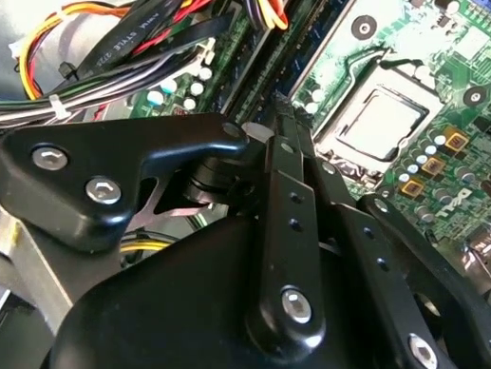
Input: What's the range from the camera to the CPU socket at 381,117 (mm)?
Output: ~196 millimetres
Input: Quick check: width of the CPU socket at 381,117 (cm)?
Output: ~5.5 centimetres
